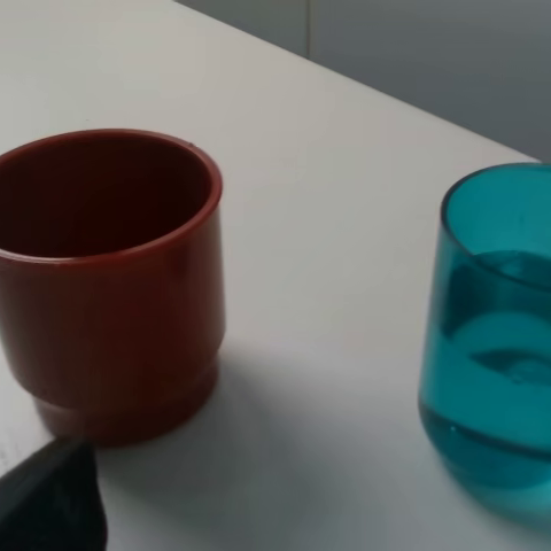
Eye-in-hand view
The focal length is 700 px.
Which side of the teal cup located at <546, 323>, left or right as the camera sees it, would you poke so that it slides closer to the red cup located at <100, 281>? Right
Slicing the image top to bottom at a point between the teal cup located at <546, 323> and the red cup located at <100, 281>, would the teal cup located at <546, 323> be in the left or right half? Right
